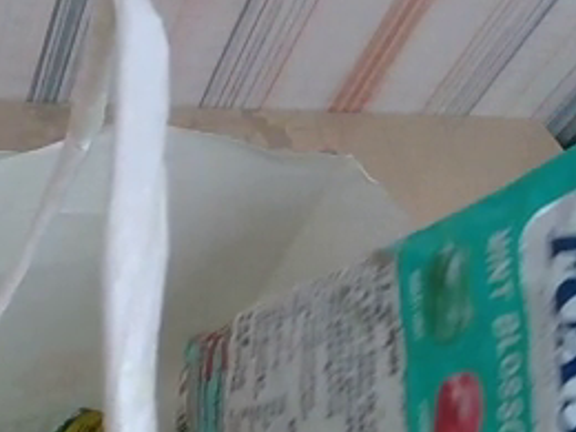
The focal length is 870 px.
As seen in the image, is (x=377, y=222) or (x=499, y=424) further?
(x=377, y=222)

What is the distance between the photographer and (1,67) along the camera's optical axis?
56.2cm

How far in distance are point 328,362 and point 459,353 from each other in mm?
36

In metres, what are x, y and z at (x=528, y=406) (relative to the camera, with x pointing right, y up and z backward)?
(0.037, -0.030, -0.138)

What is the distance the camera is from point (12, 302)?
24.0 cm

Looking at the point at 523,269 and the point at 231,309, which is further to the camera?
the point at 231,309

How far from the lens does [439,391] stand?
0.157 m

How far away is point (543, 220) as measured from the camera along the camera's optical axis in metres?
0.150

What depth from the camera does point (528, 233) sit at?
0.152 meters

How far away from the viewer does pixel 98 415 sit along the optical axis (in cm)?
30.1

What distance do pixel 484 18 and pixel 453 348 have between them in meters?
0.629

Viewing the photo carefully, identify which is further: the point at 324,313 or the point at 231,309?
the point at 231,309

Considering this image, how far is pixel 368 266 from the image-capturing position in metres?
0.186

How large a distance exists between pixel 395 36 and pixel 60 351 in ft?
1.654

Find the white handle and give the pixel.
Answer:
(140, 304)

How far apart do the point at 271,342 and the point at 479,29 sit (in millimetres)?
598

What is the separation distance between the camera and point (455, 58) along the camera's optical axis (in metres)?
0.769

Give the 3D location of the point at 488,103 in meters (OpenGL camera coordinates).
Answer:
(0.178, 0.099, -0.841)
